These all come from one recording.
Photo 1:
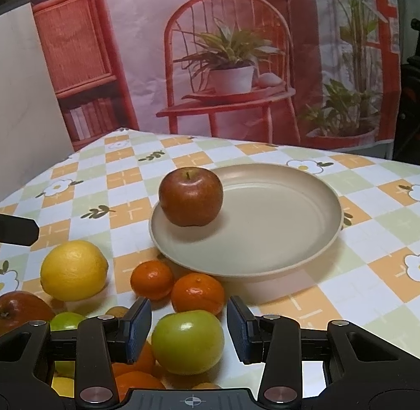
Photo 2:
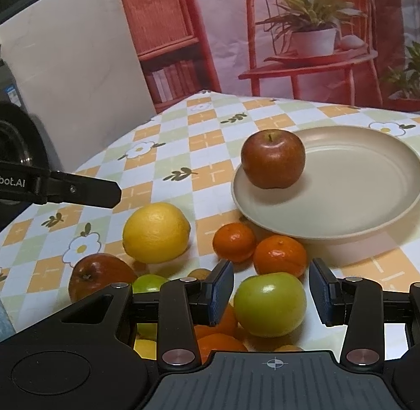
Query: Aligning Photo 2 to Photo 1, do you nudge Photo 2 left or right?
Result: left
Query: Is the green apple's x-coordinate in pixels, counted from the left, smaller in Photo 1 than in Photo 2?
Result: yes
